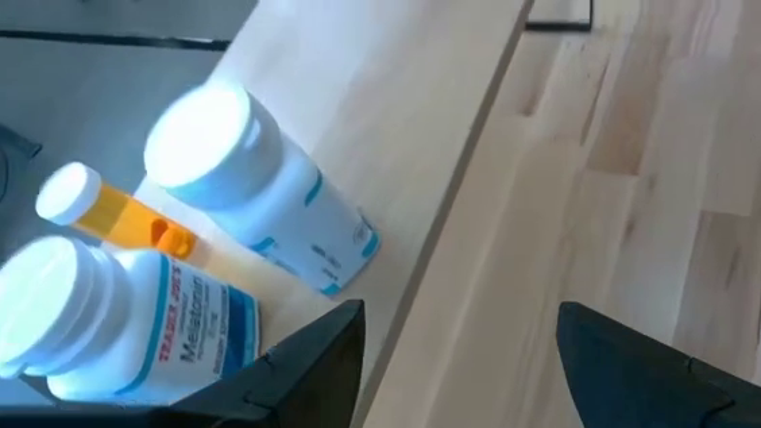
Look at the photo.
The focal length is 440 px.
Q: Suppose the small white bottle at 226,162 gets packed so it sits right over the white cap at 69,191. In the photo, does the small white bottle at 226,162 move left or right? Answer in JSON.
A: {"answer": "left"}
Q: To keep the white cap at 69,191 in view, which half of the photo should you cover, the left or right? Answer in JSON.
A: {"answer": "right"}
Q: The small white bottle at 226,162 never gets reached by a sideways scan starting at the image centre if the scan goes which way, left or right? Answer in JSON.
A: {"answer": "right"}
